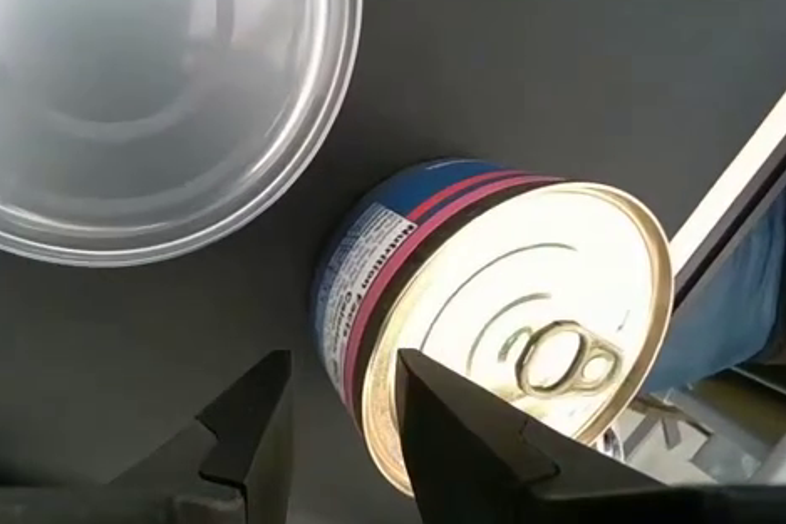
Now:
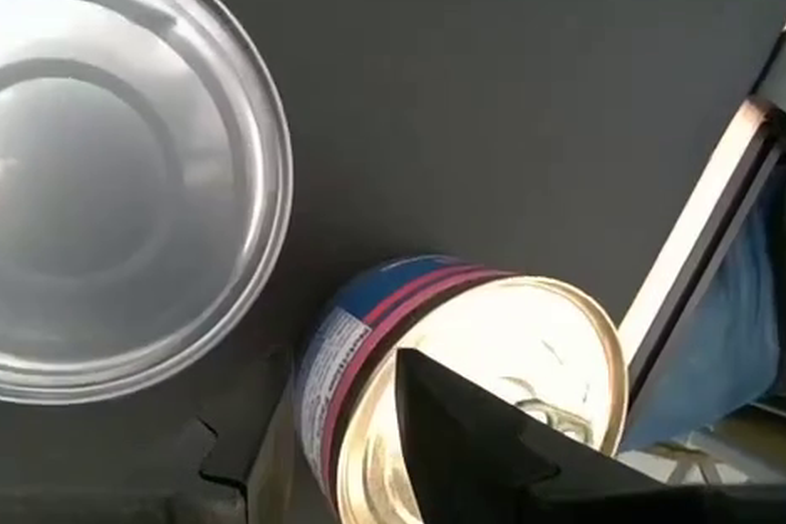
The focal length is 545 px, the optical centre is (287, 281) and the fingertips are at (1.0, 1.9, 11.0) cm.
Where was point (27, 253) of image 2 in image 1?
[47, 93]
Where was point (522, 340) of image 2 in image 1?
[573, 255]
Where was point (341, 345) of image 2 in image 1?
[379, 241]
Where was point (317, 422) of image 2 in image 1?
[345, 320]
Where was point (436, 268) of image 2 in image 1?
[489, 170]
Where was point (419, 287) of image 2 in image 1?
[472, 186]
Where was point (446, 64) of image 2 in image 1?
out of view
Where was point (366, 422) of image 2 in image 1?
[400, 325]
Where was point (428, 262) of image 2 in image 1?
[478, 164]
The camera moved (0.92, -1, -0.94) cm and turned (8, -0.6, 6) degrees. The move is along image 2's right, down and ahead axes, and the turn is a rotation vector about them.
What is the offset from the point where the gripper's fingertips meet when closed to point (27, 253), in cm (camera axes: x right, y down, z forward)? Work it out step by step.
Match in image 1: (47, 93)
Lens distortion: small
Without the rotation = (47, 93) rotated by (-8, 0.6, -6) degrees = (48, 200)
Shift in y = 200 - 253 = -53 px
Pixels from centre = 200 - 281 = -81 px
Depth = (focal length * move down - pixels from centre * move ahead) / shift = (545 * (-1) - (-81) * (-0.94)) / (-53) = (-545 - 76.14) / (-53) = -621.14 / (-53) = 11.7 cm
Right of the camera = (x - centre x) * depth / focal length = (27 - 287) * 11.7 / 545 = -5.6 cm
Down from the camera = (y - centre y) * depth / focal length = (253 - 281) * 11.7 / 545 = -0.6 cm
Offset = (right, down, depth) - fingertips = (-5.6, -0.6, 11.7) - (1.0, 1.9, 11.0) = (-6.6, -2.5, 0.7) cm
If I closed now, would that point be between the fingertips? no
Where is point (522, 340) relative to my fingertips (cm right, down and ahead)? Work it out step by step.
Match in image 1: (573, 255)
Lens distortion: small
Without the rotation = (573, 255) rotated by (-8, 0.6, -6) degrees = (580, 301)
Shift in x = 580 - 522 = 58 px
Pixels from centre = 580 - 287 = 293 px
Depth = (focal length * move right - pixels from centre * move ahead) / shift = (545 * 0.92 - 293 * (-0.94)) / 58 = (501.4 - (-275.42)) / 58 = 776.82 / 58 = 13.4 cm
Right of the camera = (x - centre x) * depth / focal length = (522 - 287) * 13.4 / 545 = 5.8 cm
Down from the camera = (y - centre y) * depth / focal length = (340 - 281) * 13.4 / 545 = 1.5 cm
Offset = (right, down, depth) - fingertips = (5.8, 1.5, 13.4) - (1.0, 1.9, 11.0) = (4.8, -0.4, 2.4) cm
If I closed now, would that point be between the fingertips? no
